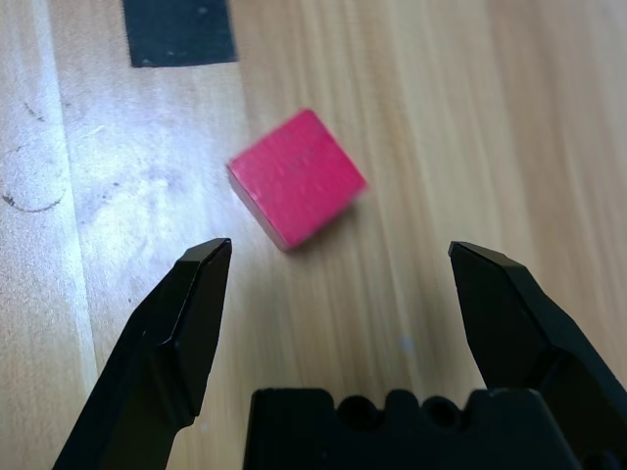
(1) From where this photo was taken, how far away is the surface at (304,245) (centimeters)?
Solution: ~18.1 cm
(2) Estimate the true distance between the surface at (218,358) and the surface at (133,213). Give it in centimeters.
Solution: ~7.4 cm
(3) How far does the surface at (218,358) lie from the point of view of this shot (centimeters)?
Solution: ~16.8 cm
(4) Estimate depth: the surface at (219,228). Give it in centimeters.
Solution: ~17.6 cm
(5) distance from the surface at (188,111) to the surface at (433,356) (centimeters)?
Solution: ~16.3 cm
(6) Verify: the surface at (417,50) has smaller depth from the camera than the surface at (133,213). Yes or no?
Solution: no
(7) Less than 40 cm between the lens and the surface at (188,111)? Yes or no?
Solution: yes
